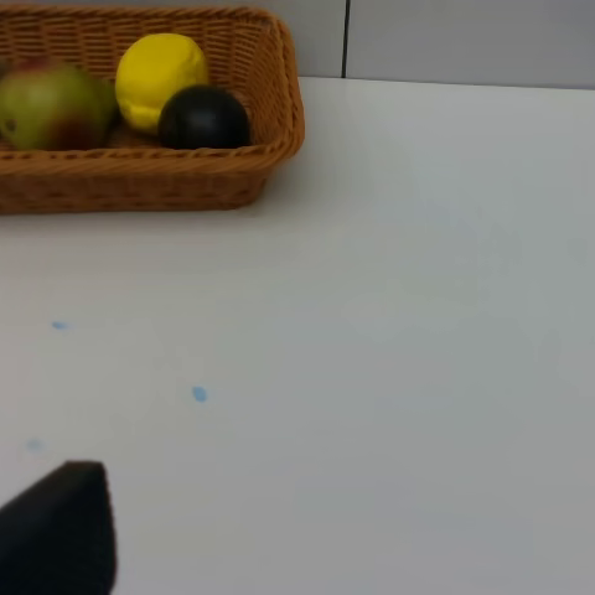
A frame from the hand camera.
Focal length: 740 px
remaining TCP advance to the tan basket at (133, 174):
37 cm.
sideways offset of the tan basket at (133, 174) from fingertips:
16 cm left.
